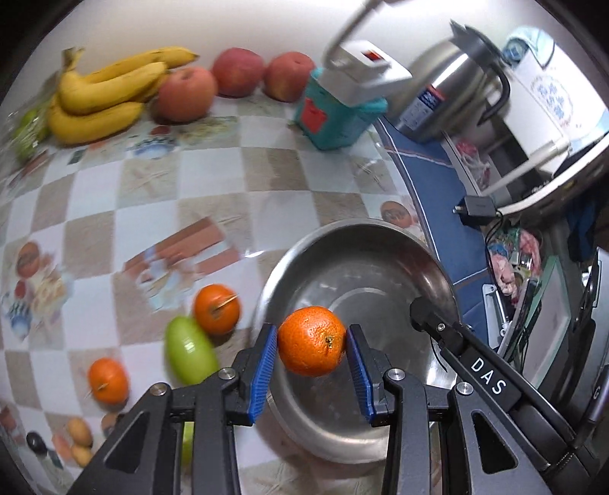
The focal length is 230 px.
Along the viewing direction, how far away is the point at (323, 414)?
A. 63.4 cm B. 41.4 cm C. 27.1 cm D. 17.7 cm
D. 17.7 cm
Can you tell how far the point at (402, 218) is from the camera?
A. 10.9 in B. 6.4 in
A. 10.9 in
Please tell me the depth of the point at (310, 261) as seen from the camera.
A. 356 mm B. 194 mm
B. 194 mm
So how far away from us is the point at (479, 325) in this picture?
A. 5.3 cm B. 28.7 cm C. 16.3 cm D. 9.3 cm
B. 28.7 cm
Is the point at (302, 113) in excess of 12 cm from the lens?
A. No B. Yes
B. Yes
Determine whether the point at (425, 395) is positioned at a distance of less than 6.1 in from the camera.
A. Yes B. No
A. Yes
